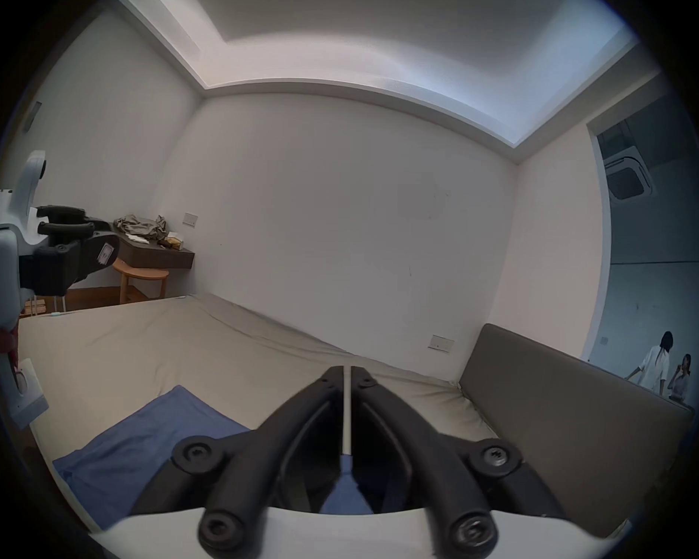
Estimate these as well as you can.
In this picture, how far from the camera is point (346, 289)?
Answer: 1.37 m or so.
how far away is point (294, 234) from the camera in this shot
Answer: About 1.38 m from the camera.
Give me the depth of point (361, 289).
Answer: It's 1.37 m away.
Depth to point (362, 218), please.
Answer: Point (362, 218) sits about 1.35 m away.
